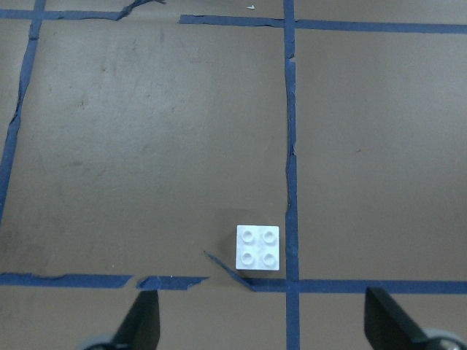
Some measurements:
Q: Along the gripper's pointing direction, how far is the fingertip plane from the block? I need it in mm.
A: 92 mm
